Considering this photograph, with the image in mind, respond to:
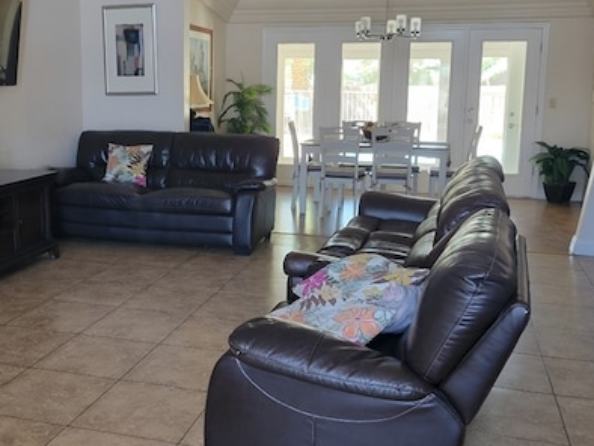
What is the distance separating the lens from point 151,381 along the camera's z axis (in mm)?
2888

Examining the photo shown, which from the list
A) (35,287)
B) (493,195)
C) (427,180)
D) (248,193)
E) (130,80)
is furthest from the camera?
(427,180)

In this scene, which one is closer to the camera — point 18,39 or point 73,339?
point 73,339

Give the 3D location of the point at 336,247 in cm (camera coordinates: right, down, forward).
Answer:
(21, 13, 348)

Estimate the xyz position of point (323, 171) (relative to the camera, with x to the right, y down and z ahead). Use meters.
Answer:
(0.26, -0.53, 6.39)

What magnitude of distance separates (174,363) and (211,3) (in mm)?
5639

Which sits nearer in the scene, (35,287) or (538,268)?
(35,287)

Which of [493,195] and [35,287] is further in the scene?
[35,287]

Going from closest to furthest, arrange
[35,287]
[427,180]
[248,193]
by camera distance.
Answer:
[35,287]
[248,193]
[427,180]

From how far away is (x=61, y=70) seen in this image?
5.61 metres

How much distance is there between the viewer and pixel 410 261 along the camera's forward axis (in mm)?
2965

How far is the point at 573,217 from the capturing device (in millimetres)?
7100

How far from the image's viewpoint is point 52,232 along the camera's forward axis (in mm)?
4888

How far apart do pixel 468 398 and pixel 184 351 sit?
68.2 inches

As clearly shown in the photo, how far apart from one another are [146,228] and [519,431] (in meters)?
3.30

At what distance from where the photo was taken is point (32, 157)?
525cm

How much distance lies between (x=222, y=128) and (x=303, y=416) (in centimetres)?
670

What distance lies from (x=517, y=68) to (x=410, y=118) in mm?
1414

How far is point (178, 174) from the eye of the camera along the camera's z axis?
559cm

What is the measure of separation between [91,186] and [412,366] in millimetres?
3968

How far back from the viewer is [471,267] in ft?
5.78

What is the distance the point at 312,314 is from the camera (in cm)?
224

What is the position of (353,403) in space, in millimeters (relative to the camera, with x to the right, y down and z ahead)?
(155, 507, 1866)
